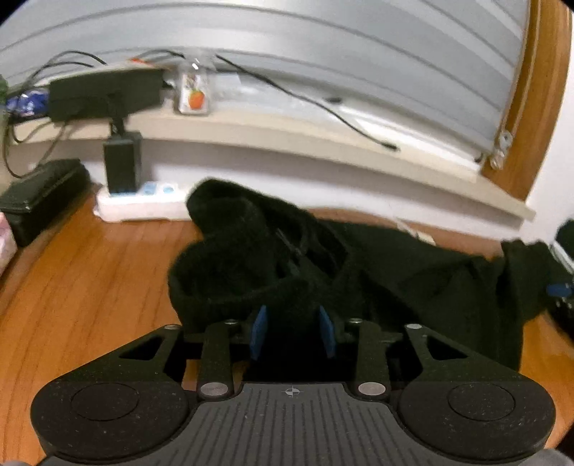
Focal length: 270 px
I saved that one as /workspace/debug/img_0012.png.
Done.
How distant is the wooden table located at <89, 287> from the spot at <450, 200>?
~548 millimeters
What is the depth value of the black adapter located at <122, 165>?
~246 millimeters
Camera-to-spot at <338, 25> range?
~309 millimeters
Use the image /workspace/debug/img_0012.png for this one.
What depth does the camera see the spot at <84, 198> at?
~287 millimeters
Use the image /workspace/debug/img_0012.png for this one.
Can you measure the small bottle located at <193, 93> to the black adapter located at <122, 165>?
~115 millimeters
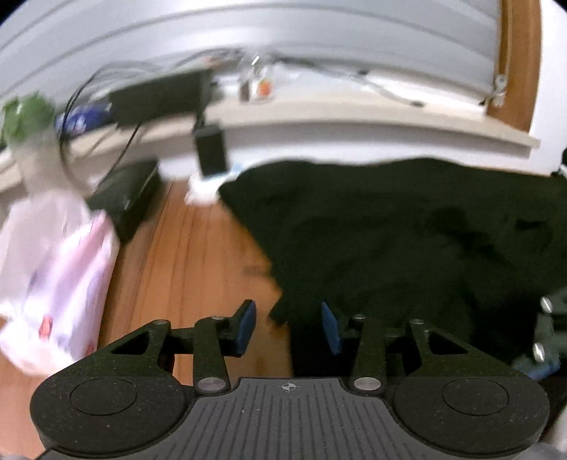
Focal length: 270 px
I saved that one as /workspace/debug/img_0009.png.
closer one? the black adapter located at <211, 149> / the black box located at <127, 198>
The black box
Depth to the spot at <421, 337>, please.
~76 millimeters
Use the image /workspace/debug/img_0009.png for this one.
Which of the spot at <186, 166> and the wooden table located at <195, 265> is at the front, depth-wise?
The wooden table located at <195, 265>
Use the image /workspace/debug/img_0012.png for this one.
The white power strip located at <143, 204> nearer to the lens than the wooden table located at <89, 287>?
No
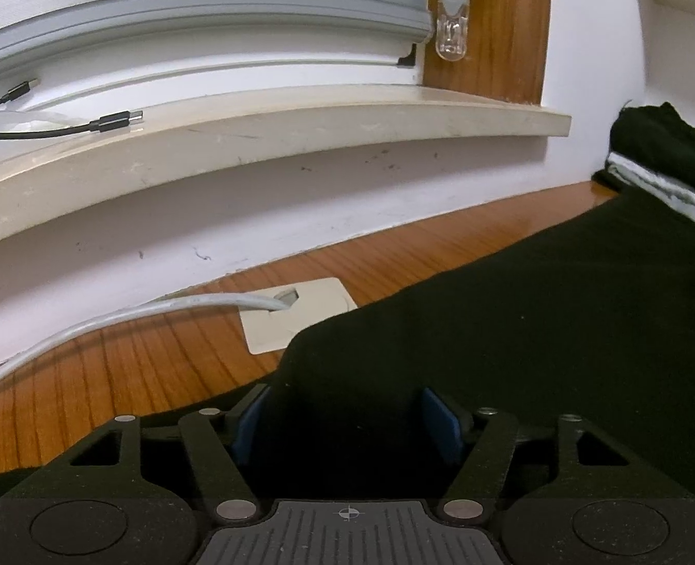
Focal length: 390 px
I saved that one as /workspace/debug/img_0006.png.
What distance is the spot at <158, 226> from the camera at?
~210 millimeters
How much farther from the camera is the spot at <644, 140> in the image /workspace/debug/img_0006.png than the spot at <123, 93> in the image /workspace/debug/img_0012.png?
288 millimeters
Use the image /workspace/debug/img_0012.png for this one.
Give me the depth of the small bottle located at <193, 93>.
~260 millimeters
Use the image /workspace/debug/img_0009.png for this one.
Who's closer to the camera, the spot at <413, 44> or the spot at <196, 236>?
The spot at <196, 236>
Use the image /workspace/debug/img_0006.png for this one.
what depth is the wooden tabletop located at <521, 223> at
~363 millimeters
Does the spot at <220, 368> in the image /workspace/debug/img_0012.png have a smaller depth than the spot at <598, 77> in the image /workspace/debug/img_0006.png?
Yes
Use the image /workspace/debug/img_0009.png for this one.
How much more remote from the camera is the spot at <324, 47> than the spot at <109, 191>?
~115 millimeters
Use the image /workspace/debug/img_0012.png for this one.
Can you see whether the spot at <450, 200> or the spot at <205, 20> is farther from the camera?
The spot at <450, 200>
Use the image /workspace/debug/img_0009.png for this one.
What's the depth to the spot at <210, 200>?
~334 millimeters
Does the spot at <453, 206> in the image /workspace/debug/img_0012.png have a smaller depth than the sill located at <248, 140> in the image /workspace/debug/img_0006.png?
No
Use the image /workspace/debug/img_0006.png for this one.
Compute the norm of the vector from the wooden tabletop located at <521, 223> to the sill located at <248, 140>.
~289 millimeters
